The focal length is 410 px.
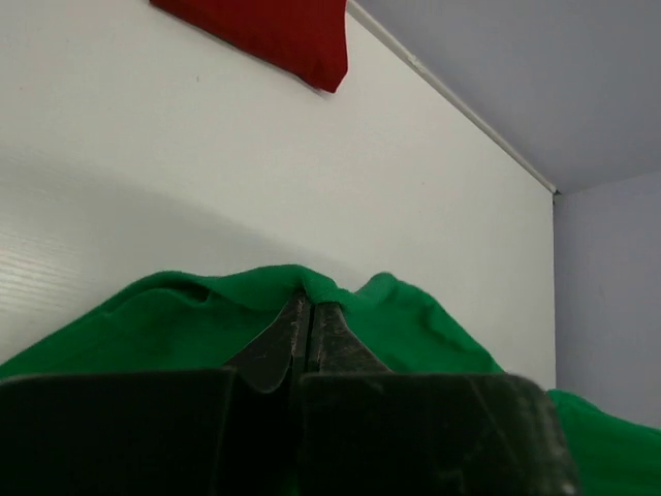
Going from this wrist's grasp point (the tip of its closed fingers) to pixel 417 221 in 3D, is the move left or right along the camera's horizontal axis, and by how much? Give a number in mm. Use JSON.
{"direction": "right", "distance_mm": 134}

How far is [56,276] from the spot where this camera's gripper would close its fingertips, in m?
0.274

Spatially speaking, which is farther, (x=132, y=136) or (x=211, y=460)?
(x=132, y=136)

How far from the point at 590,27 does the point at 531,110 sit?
0.592 feet

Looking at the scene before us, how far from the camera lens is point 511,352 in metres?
0.722

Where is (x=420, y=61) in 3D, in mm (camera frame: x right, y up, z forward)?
(151, 332, 694)

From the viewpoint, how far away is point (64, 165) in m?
0.334

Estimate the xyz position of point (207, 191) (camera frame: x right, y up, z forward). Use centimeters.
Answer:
(-12.8, 6.3, 40.9)

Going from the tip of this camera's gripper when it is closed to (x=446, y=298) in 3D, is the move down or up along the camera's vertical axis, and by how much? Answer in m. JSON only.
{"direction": "down", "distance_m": 0.053}

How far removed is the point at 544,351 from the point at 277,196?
0.648 m

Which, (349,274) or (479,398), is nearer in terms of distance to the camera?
(479,398)

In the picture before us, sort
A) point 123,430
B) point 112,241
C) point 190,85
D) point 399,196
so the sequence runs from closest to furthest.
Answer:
point 123,430
point 112,241
point 190,85
point 399,196

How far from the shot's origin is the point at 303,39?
0.468 metres

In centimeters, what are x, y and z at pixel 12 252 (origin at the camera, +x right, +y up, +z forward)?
(-24.4, 0.1, 30.4)

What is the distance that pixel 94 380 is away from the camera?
3.4cm

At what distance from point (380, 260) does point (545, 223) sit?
546 millimetres

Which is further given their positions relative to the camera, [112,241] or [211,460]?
[112,241]

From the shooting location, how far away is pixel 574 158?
0.864 m

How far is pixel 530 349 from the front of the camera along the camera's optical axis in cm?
76.4

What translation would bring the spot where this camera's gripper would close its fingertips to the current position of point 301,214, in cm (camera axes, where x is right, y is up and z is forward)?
(-3.2, 6.3, 32.9)

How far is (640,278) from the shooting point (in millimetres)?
806

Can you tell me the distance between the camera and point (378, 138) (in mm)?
586

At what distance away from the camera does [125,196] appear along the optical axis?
14.17 inches

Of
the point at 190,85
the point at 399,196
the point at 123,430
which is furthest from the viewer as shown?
the point at 399,196

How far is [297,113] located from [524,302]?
56.6 cm

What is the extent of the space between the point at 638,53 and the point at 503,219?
32.4 cm

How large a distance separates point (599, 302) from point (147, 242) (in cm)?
88.3
